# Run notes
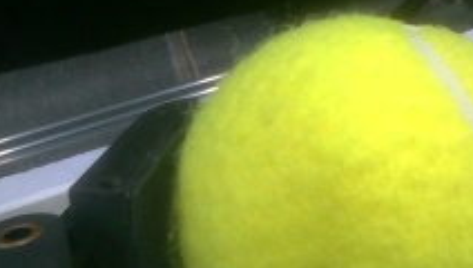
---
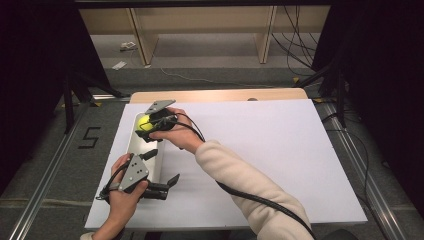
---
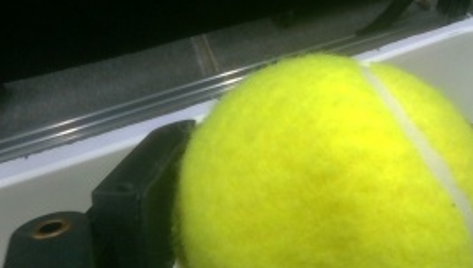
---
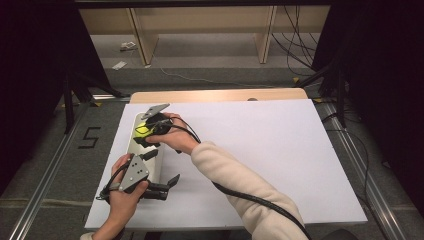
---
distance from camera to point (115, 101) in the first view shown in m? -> 1.27 meters, roughly.
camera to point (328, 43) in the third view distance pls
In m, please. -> I'd estimate 1.30 meters.
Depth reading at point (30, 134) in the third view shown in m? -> It's about 1.18 meters away.
